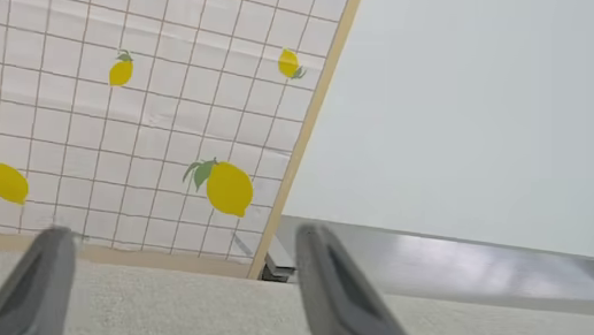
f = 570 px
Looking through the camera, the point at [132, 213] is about 81.4 centimeters away.
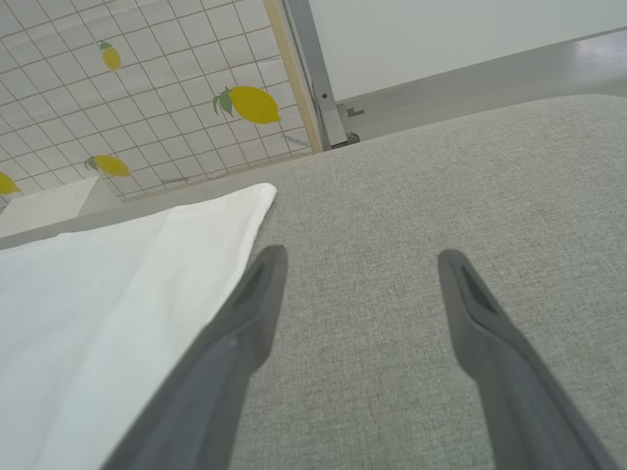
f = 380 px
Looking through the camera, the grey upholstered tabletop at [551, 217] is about 19.7 centimeters away.
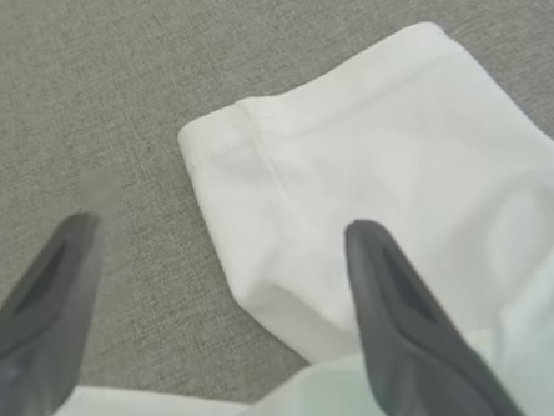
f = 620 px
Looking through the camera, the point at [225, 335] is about 16.7 centimeters away.
